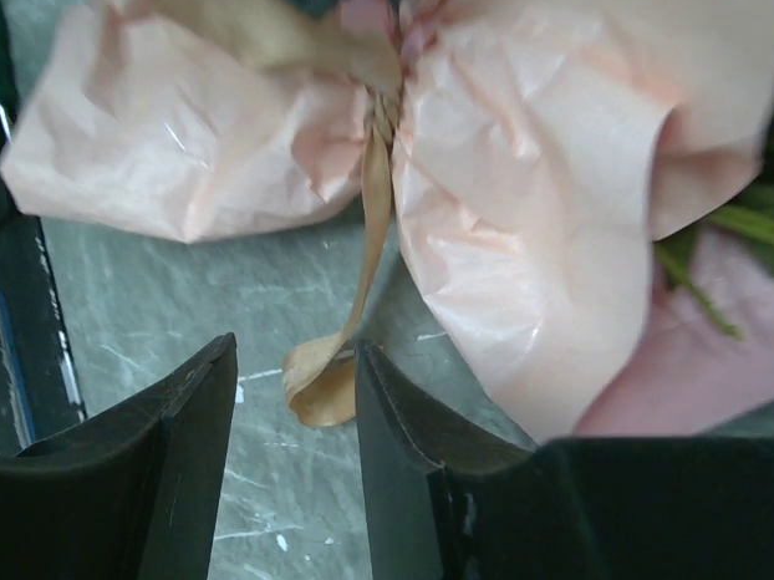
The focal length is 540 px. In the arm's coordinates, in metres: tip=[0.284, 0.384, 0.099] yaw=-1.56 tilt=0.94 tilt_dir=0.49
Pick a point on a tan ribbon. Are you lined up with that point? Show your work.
Tan ribbon: at (235, 15)
Spot straight below the gripper: (415, 314)
Gap right in the picture ≈ -0.030 m
Gap up in the picture ≈ 0.100 m
Picture right, in the arm's axes = (cos(yaw), sin(yaw)) = (cos(-1.56), sin(-1.56)) = (0.011, -1.000)
Picture up, in the arm's axes = (-sin(yaw), cos(yaw)) = (1.000, 0.011)
Move = gap right * picture right + gap up * picture up = -0.030 * (0.011, -1.000) + 0.100 * (1.000, 0.011) = (0.100, 0.031) m
Target = tip + move = (0.284, 0.384) + (0.100, 0.031) = (0.384, 0.415) m
Length of the move = sqrt(0.100^2 + 0.031^2) = 0.105 m
Lined up (within 0.02 m)? 0.105 >= 0.02, so no
